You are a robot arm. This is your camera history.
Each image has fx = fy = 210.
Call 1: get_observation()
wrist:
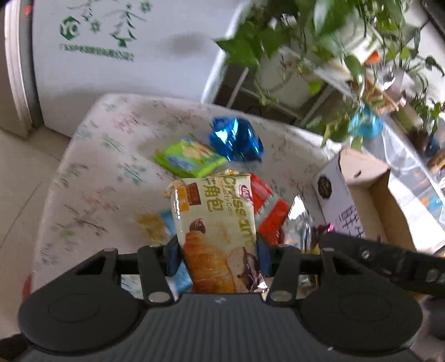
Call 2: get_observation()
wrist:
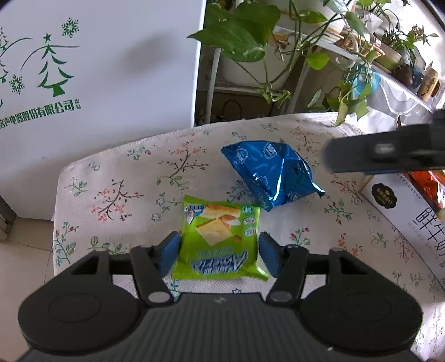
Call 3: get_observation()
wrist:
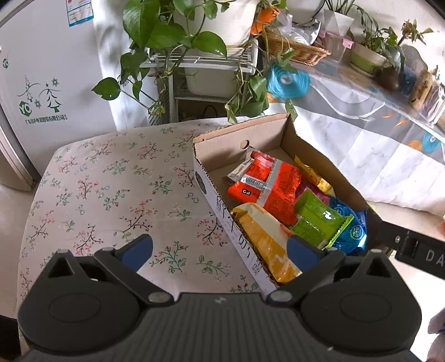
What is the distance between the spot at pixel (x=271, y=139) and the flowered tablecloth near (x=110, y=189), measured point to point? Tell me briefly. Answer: It comes to 12.0 in.
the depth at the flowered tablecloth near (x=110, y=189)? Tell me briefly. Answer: Looks like 13.0 in.
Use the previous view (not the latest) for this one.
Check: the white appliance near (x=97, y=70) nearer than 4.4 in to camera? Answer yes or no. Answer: No
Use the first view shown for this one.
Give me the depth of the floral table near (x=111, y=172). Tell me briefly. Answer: 8.6 in, roughly.
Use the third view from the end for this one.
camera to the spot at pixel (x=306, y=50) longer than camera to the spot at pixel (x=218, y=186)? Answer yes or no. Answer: Yes
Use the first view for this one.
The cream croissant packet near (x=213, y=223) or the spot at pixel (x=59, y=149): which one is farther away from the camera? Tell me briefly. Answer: My answer is the spot at pixel (x=59, y=149).
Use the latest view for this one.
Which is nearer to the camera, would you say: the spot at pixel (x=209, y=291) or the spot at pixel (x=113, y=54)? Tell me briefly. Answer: That's the spot at pixel (x=209, y=291).
